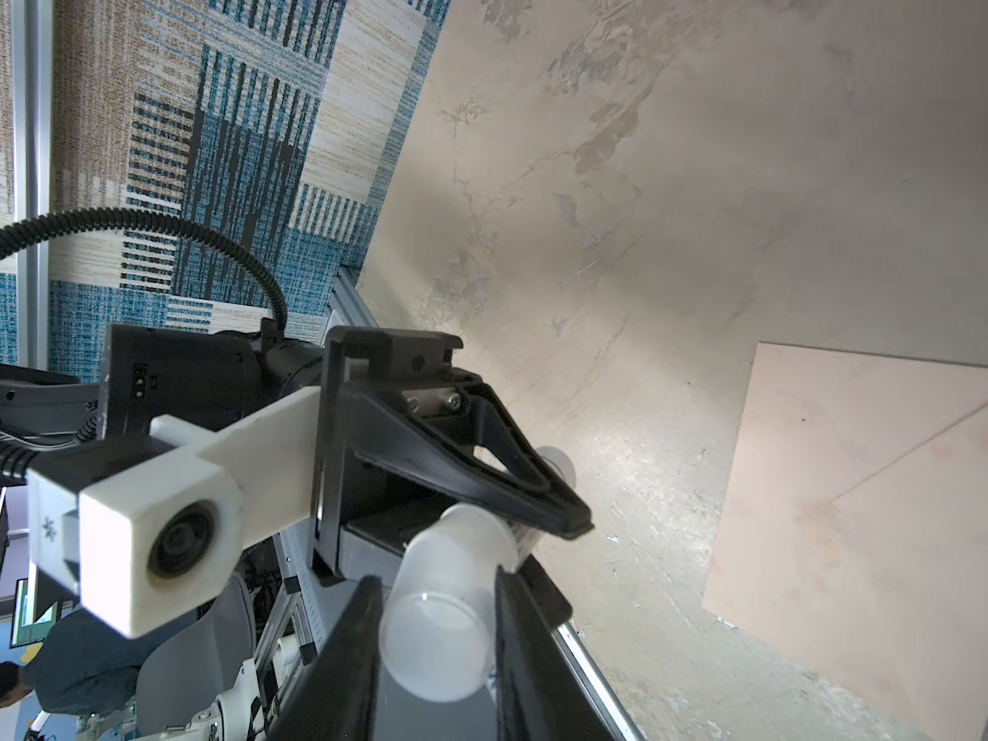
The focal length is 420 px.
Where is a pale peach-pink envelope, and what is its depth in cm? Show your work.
Pixel: (881, 513)
Edge pixels: (845, 688), (918, 360)
Size in the image = sqrt((918 - 845)^2 + (688 - 360)^2) = 336 px
Actual size: about 16.2 cm
Distance from the camera = focal length * actual size / size in the image = 420 * 16.2 / 336 = 20.2 cm
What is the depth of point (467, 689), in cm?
8.3
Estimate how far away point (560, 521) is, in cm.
11.4
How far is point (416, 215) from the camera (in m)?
0.55
